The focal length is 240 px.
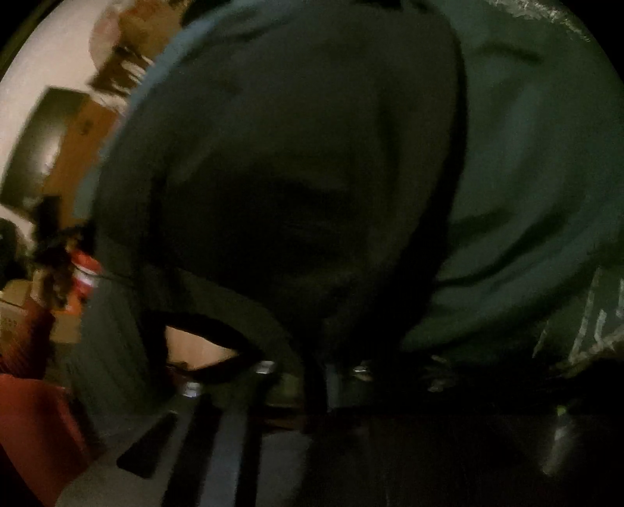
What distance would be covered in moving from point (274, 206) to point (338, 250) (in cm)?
4.6

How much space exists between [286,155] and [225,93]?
12.2cm

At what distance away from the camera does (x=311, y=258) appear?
0.127 meters

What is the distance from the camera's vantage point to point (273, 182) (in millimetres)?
135

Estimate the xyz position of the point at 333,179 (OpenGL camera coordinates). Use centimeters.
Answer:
(1.3, 4.5, -12.5)

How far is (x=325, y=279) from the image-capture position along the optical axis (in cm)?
12.3

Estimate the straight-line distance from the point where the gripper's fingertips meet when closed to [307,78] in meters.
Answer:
0.167

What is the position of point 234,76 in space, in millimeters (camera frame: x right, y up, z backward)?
(-74, 179, -173)

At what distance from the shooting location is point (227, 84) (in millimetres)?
176

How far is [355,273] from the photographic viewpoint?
0.118m

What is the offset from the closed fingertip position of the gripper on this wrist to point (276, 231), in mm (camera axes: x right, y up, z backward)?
(-20, 54, -6)

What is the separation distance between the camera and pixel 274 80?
14.8 cm

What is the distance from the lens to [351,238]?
122 millimetres

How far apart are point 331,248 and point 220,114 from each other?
15.4cm

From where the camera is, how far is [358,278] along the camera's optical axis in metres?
0.116

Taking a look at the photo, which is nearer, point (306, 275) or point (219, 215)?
point (306, 275)

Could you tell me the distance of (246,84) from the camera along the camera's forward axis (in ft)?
0.532

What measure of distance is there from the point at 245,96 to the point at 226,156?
63 millimetres

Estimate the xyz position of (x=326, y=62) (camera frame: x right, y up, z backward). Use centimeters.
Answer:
(1.1, 14.3, -12.9)

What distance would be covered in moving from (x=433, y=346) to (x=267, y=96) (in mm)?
195

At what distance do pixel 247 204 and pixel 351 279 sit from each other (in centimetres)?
7.8
